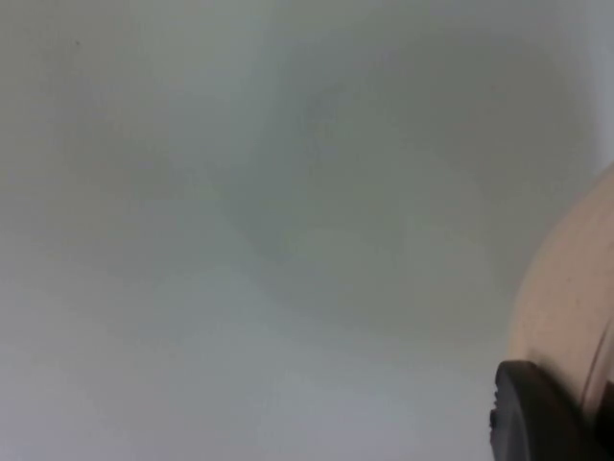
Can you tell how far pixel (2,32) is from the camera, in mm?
The depth is 188 mm.
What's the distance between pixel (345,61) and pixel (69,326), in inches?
I get 5.3 in.
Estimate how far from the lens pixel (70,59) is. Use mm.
The camera is 194 mm from pixel (70,59).
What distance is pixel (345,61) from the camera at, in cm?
Depth: 21.4 cm.
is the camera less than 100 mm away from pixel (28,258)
nope
